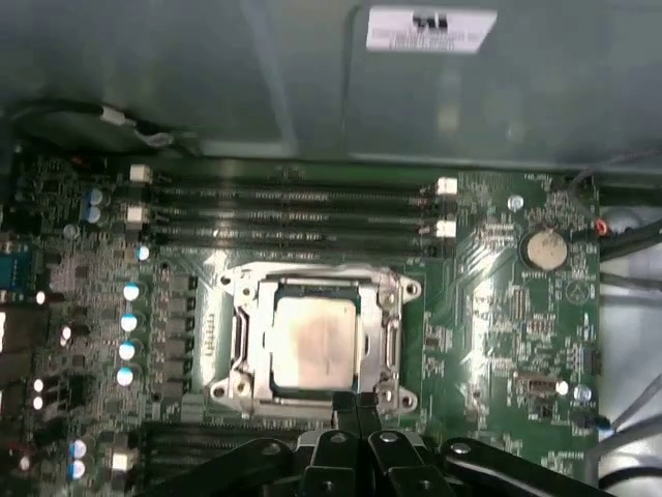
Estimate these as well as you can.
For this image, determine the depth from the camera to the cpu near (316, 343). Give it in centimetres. 19.8 centimeters.
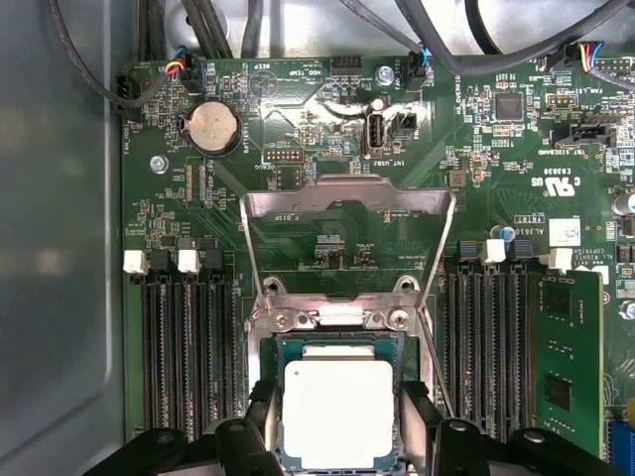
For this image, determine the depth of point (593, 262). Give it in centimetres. 16.2 centimeters.
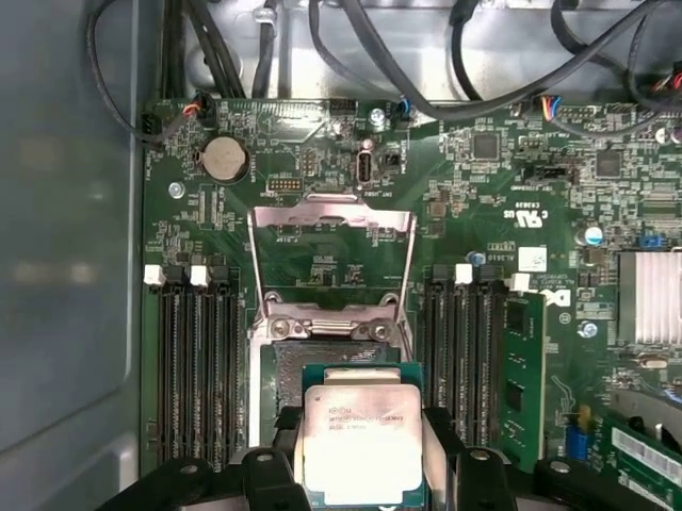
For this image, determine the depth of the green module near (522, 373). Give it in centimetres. 17.5 centimeters.
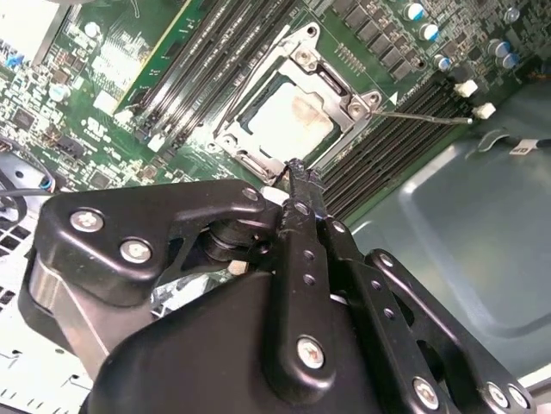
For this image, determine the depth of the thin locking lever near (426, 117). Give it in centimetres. 21.6 centimeters.
